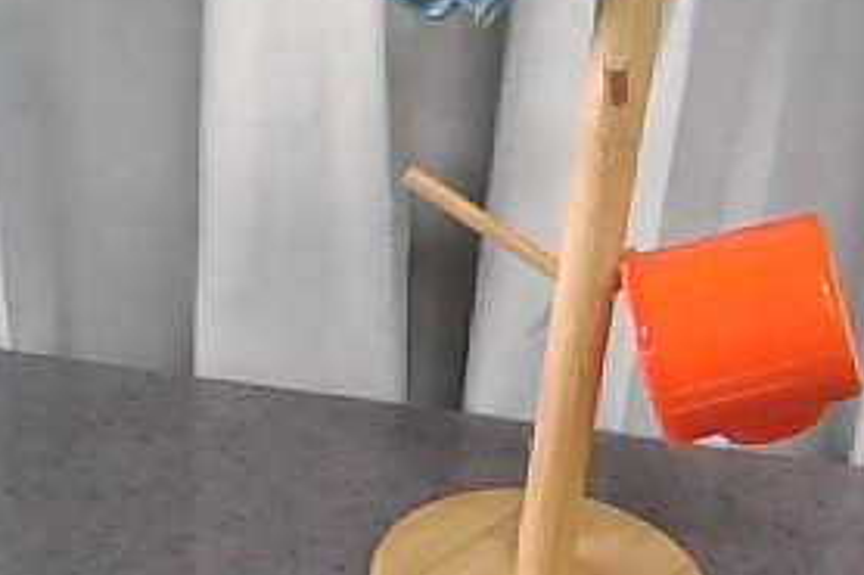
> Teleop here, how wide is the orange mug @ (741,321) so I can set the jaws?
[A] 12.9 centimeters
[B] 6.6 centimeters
B
